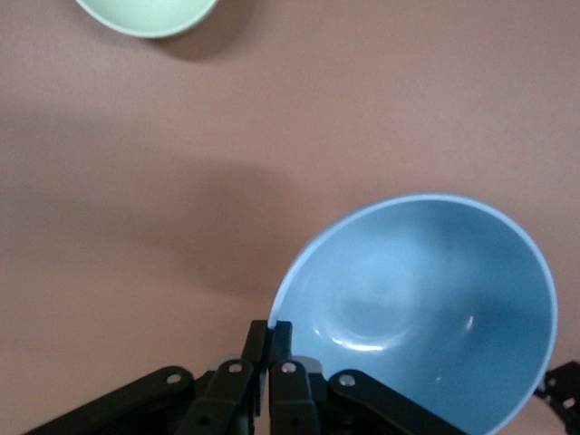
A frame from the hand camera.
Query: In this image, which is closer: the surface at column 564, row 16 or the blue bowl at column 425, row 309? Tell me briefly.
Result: Should be the blue bowl at column 425, row 309.
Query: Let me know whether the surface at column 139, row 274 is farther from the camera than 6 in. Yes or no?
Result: Yes
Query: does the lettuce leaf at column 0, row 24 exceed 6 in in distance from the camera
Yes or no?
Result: This image doesn't seem to have a lettuce leaf in it.
